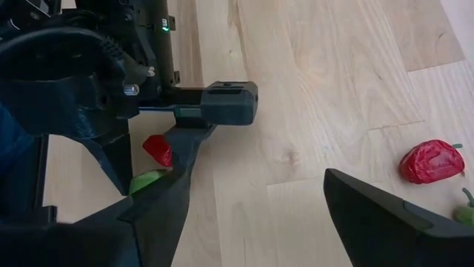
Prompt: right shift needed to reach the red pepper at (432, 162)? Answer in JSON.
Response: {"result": true}

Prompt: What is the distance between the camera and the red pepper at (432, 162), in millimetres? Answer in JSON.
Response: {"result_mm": 171}

